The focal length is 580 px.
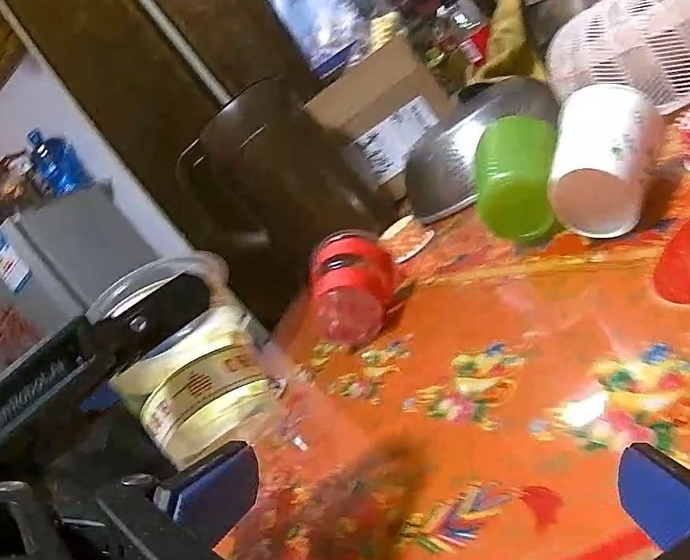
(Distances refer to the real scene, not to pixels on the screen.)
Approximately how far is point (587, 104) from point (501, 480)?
0.22 metres

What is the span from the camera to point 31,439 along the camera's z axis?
0.15 m

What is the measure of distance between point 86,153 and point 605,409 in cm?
202.7

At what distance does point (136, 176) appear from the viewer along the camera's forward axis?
1.36 m

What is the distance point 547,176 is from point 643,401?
195mm

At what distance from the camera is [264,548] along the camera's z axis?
0.31 metres

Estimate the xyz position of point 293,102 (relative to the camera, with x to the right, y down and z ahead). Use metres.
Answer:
(-0.067, -0.217, 0.697)

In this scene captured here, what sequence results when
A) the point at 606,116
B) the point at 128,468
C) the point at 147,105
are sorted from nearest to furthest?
the point at 606,116, the point at 128,468, the point at 147,105

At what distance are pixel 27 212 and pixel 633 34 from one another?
1.54m

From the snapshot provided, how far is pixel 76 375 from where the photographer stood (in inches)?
6.36

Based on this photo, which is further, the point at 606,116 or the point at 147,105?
the point at 147,105

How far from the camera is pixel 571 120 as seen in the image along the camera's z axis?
317 millimetres

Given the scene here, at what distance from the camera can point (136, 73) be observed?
4.154 feet

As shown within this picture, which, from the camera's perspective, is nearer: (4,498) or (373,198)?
(4,498)

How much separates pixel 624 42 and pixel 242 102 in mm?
446

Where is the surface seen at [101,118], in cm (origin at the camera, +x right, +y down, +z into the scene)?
(-61.0, -39.6, 131.5)

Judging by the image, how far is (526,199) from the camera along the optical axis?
0.36 metres

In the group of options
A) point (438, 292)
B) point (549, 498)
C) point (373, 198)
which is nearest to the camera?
point (549, 498)

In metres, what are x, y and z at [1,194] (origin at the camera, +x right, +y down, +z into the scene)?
(-1.048, -0.265, 1.531)

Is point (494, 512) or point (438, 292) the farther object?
point (438, 292)

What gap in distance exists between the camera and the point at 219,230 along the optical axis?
0.73 metres

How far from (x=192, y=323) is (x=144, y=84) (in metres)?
1.24

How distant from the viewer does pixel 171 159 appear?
1.33 metres
